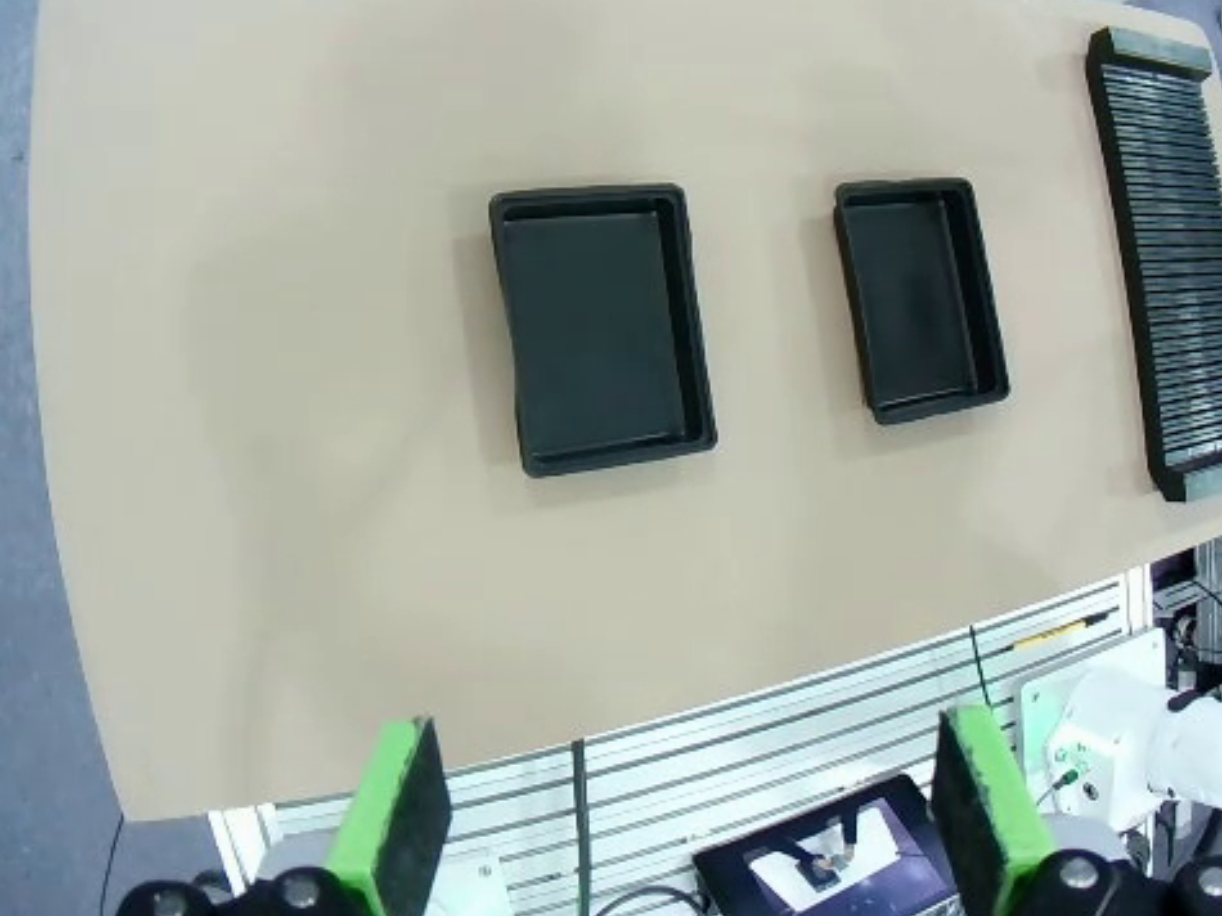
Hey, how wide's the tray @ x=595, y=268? 13.1 centimeters
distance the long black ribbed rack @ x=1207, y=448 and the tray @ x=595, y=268 65.9 centimeters
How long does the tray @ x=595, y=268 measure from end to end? 19.0 centimeters
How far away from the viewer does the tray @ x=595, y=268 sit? 64.1 centimeters
